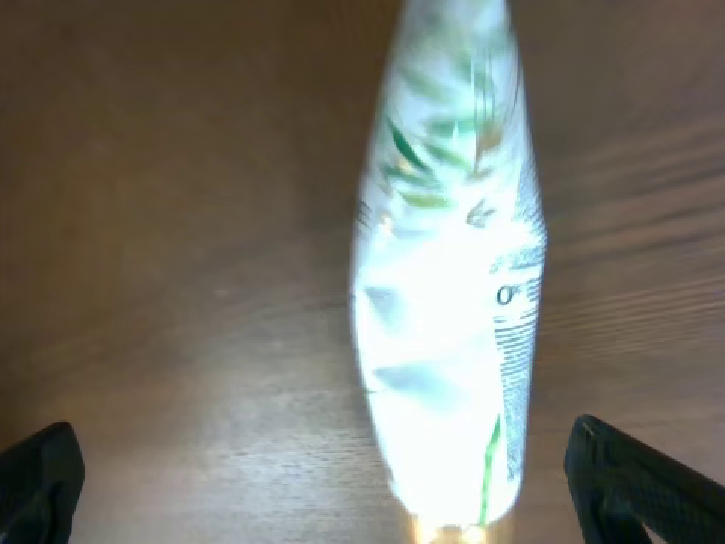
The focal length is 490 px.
**Question:** How far is the spot at (x=245, y=516) from me, looking through this camera?
**Answer:** 29.7 cm.

**Question:** The spot at (x=95, y=464) nearer to the lens than the spot at (x=262, y=24)? (Y/N)
**Answer:** N.

**Question:** Which is further off, the spot at (x=592, y=312) or the spot at (x=653, y=150)?
**Answer:** The spot at (x=592, y=312).

**Question:** how far away is the spot at (x=171, y=144) from the spot at (x=95, y=464)
**Answer:** 24.6 cm.

**Question:** Find the depth of the spot at (x=237, y=49).
**Answer:** 18.9 cm.

**Question:** What's the camera's distance to the spot at (x=171, y=144)?
**Answer:** 21.4 cm.

**Question:** Please give distance of the spot at (x=237, y=49) from the spot at (x=245, y=516).
**Answer:** 26.3 cm.

